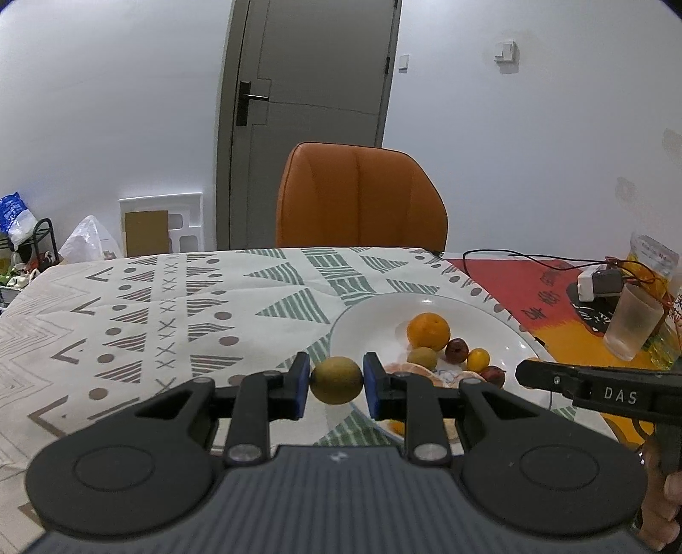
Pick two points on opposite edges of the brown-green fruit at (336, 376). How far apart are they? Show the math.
True span ≈ 2.1 cm
Opposite edges: (336, 356), (336, 405)
Span in pixels = 405 − 356 = 49 px
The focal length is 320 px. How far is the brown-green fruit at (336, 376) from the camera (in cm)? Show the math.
Distance from the camera = focal length × true span ÷ span in pixels = 320 × 2.1 ÷ 49 = 13.7 cm
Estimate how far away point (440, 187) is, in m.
1.284
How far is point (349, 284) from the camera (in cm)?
41.9
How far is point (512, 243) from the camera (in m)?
0.957
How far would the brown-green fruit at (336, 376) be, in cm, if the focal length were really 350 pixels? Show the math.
Distance from the camera = focal length × true span ÷ span in pixels = 350 × 2.1 ÷ 49 = 15.0 cm
